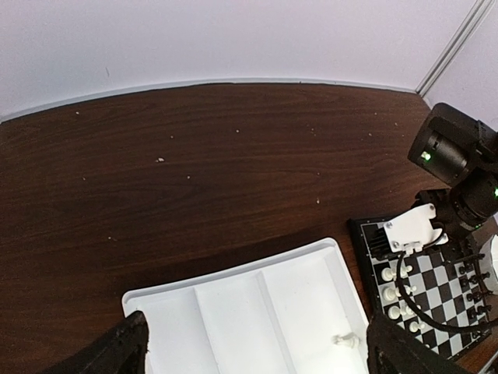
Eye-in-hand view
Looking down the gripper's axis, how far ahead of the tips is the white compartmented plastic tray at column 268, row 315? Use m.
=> 0.150 m
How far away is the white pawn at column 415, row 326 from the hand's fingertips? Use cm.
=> 34.4 cm
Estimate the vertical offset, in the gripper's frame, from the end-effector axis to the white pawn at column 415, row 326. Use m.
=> down 0.215 m
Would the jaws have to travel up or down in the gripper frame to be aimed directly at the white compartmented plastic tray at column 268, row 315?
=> down
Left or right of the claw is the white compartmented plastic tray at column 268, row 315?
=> right
